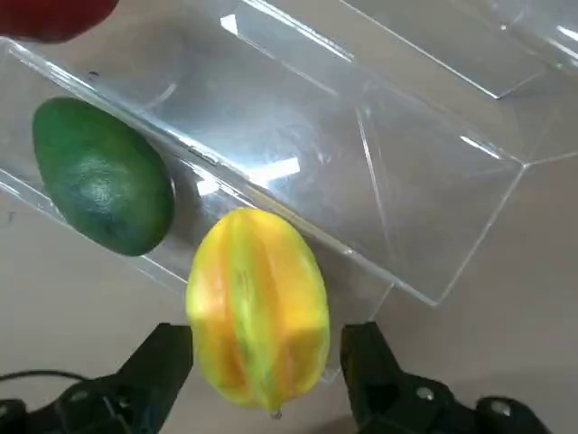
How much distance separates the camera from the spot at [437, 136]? ~24.9 cm
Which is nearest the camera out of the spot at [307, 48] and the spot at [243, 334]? the spot at [243, 334]
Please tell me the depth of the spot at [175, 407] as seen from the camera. ~25.5 cm
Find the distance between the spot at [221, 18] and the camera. ~24.4 cm
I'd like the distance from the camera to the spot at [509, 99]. ~24.9 cm
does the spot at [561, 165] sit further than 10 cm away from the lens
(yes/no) yes
